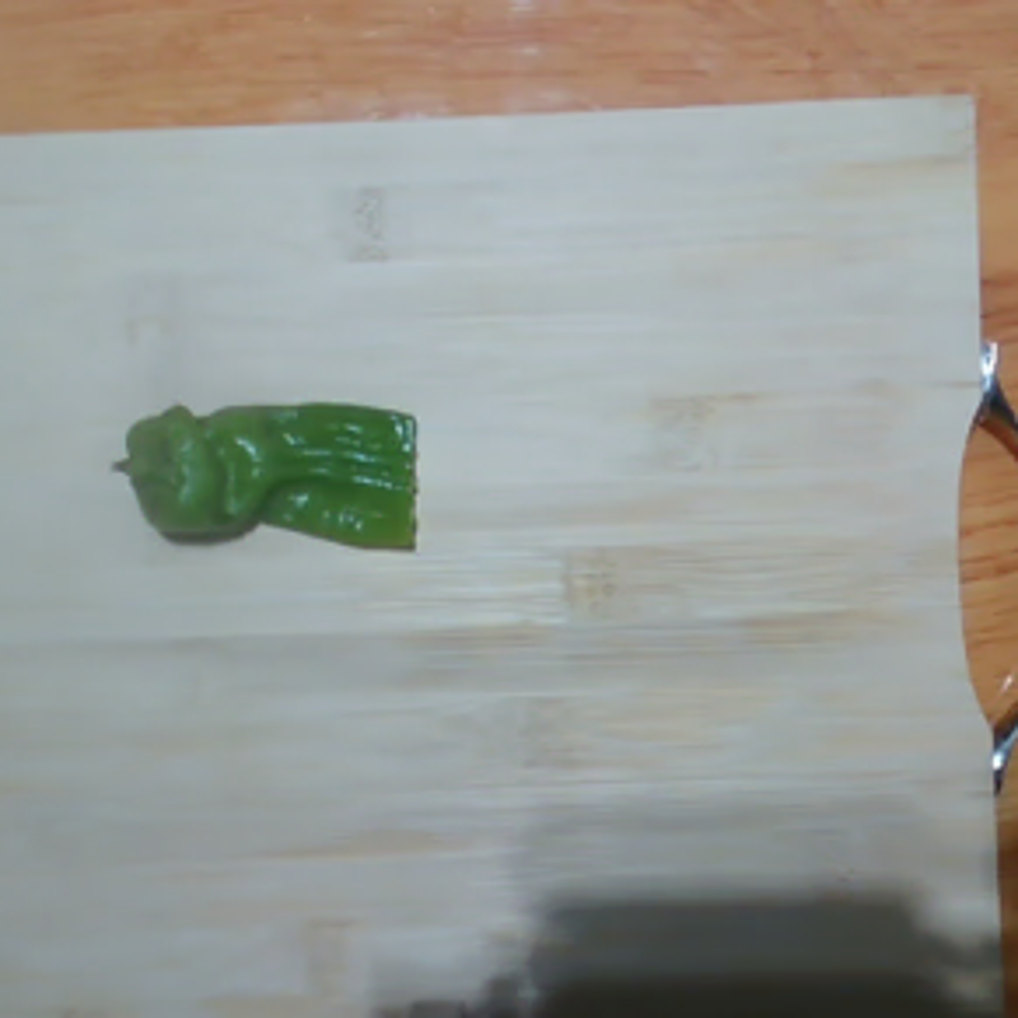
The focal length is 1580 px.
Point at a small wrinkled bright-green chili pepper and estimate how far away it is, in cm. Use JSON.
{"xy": [306, 467], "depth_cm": 39.9}
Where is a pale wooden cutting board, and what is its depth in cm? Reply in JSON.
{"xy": [197, 799], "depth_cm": 41.2}
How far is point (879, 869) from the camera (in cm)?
41.5
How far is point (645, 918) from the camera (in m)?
0.414
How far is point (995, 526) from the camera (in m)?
0.424
